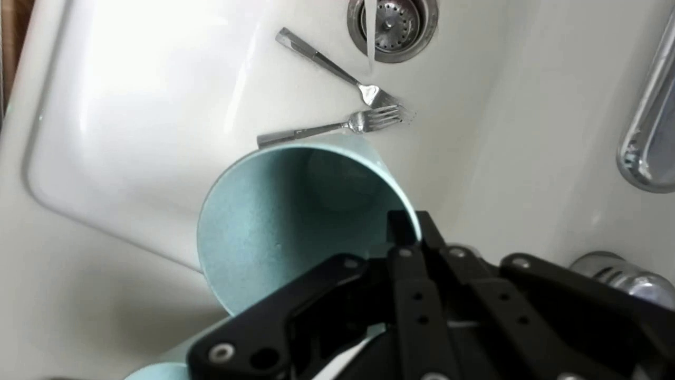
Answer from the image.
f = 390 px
(1) Compute the depth of the drain at x=393, y=31 in camera coordinates. Round it. Reply in plain English.
Solution: The drain at x=393, y=31 sits about 0.49 meters away.
(2) Say which is more distant from the camera: the held cup at x=300, y=227 or pixel x=597, y=159. Reply in plain English.
Solution: Pixel x=597, y=159 sits farther back.
(3) Using depth, how far is pixel x=32, y=317 from the drain at x=393, y=31? Round it. Reply in plain English.
Solution: Just about 0.49 meters.
(4) Of pixel x=247, y=137 and pixel x=42, y=94, which is a longer way from the camera? Reply in plain English.
Solution: That's pixel x=247, y=137.
